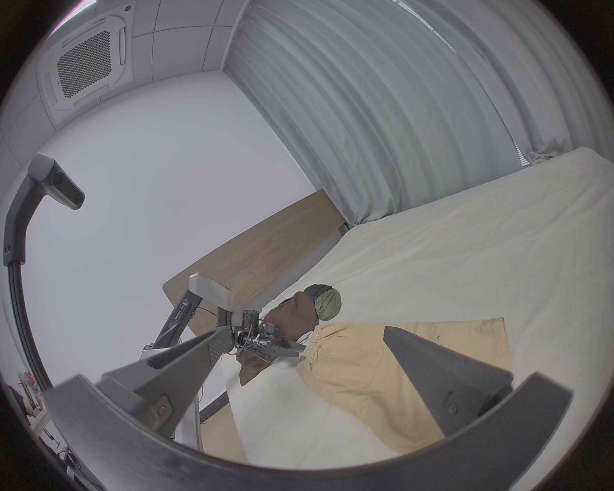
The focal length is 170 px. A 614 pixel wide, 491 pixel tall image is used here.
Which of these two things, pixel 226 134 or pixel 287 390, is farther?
pixel 226 134

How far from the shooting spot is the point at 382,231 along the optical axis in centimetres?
101.7

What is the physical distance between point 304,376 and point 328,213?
133.2 cm

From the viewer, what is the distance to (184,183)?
0.980m

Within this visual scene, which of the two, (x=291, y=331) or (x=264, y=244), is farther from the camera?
(x=264, y=244)

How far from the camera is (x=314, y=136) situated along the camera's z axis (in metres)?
1.267

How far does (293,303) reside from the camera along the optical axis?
0.697 m

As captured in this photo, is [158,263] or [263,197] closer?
[158,263]

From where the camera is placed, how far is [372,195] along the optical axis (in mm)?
1259

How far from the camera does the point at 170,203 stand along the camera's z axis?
35.94 inches

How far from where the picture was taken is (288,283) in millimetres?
1182

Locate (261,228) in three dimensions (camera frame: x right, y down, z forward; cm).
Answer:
(-32.1, -12.6, 116.9)

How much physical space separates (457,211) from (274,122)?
1.666 m

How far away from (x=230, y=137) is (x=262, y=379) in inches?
66.18

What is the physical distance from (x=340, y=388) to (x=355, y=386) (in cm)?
3.2

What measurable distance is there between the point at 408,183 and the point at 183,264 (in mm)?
1598

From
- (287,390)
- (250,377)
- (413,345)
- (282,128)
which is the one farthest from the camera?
(282,128)

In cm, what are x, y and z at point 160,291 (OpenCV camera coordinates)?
(-88.1, 27.2, 78.1)

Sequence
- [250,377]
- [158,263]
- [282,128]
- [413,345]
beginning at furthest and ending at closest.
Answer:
1. [282,128]
2. [158,263]
3. [250,377]
4. [413,345]

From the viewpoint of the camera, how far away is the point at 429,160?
83.0 cm

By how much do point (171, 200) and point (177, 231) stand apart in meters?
0.231

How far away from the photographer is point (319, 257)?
1.368 m

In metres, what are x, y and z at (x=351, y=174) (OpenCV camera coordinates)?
(0.375, -0.594, 1.280)
